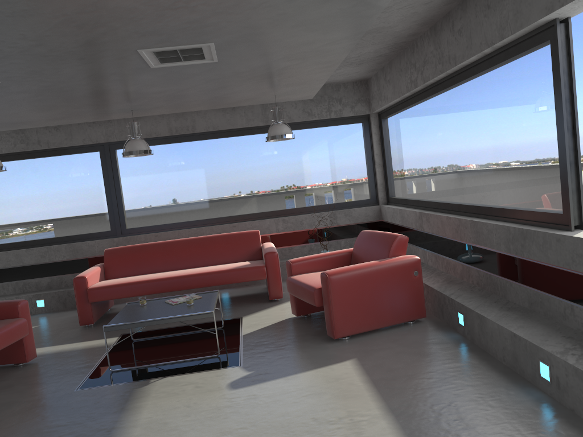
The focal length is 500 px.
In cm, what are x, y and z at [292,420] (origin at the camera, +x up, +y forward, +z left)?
(-133, 331, -1)

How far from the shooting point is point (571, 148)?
3.59 meters

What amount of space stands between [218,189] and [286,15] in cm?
504

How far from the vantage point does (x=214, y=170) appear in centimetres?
813

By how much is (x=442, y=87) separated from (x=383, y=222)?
120 inches

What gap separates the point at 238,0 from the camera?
295 cm

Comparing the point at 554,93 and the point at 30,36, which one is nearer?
the point at 30,36

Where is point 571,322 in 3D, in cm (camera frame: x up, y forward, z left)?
(-73, 356, -197)

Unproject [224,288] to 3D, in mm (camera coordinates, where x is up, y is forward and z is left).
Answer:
(-1086, 7801, 1042)

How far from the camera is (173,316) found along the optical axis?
467 cm

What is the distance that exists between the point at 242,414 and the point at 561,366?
2072mm

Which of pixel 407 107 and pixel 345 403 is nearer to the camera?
pixel 345 403

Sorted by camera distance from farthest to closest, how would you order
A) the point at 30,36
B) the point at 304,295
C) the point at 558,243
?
the point at 304,295, the point at 558,243, the point at 30,36

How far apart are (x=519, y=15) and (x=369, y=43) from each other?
2.23 meters

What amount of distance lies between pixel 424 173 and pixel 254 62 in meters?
3.05

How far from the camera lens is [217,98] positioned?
6120 millimetres

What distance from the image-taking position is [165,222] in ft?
26.6

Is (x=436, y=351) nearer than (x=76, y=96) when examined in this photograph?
Yes

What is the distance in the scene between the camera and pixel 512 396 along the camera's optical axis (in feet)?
10.8

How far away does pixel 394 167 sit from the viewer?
7.89 metres

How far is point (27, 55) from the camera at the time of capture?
353 centimetres

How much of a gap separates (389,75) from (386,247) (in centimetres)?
292

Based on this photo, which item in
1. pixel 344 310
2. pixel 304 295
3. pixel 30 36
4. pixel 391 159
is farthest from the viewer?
pixel 391 159
